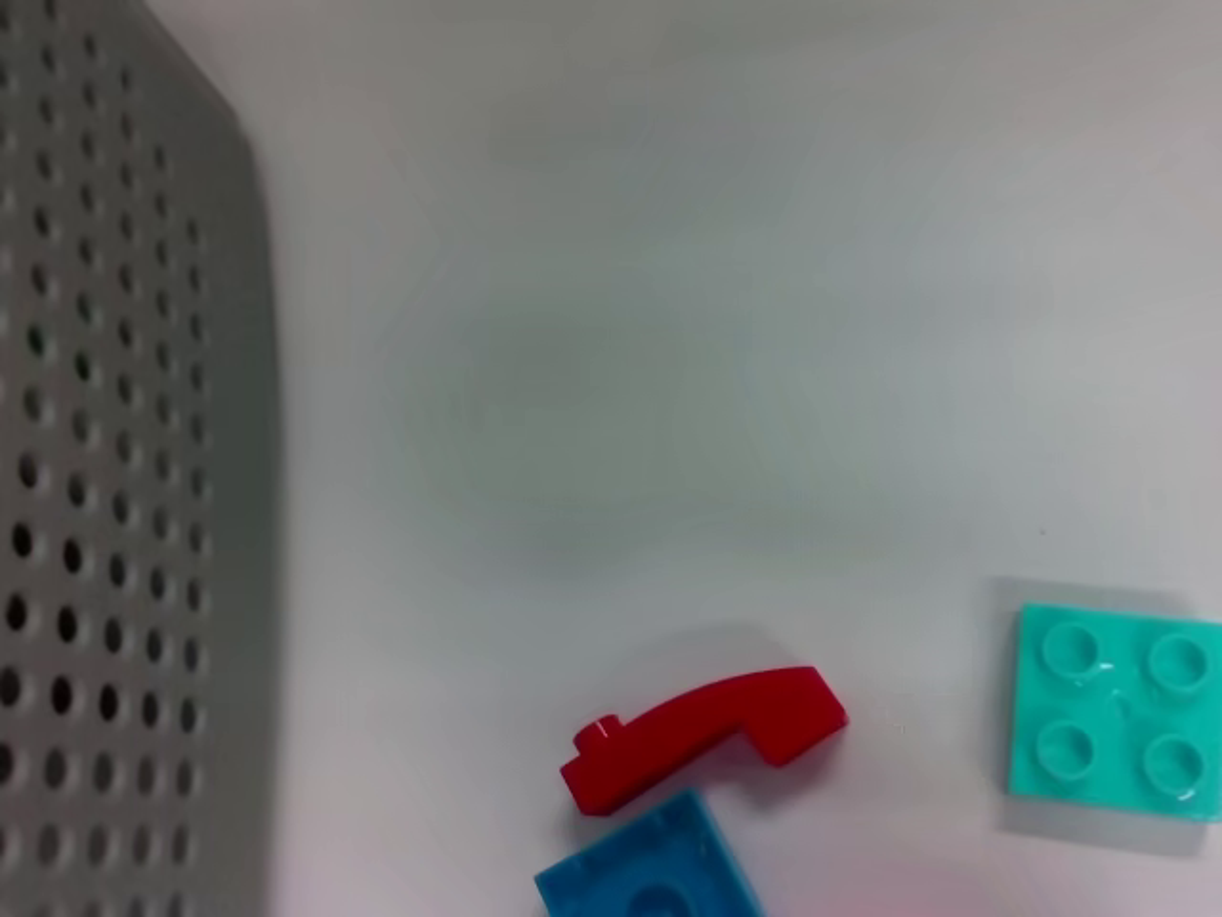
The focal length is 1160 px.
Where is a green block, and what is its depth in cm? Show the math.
Location: (1117, 692)
Opposite edges: (1111, 808), (1130, 616)
Span in the image = sqrt((1130 - 1111)**2 + (808 - 616)**2) = 193 px
Real span ~ 3.1 cm
Distance from the camera = focal length * real span / span in the image = 1160 * 3.1 / 193 = 18.6 cm
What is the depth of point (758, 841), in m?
0.208
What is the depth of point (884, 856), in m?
0.202
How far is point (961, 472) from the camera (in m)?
0.216
